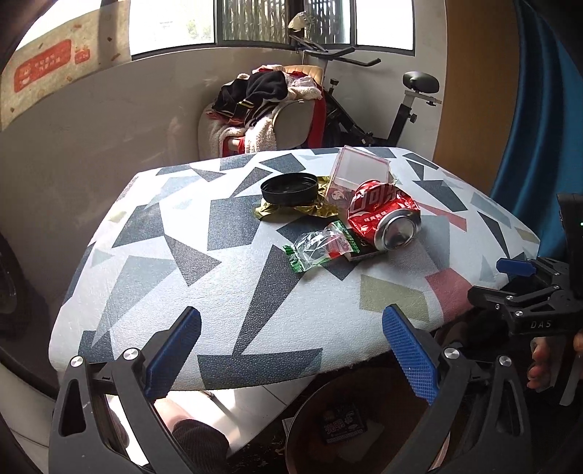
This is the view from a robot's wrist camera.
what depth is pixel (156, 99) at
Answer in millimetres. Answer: 833mm.
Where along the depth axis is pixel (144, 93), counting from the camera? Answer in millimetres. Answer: 765mm.
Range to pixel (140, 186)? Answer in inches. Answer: 18.7in.
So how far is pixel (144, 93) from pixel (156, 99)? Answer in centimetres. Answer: 8.1cm.
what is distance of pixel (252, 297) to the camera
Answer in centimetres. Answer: 23.9cm.
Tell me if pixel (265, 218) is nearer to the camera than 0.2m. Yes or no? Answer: No.
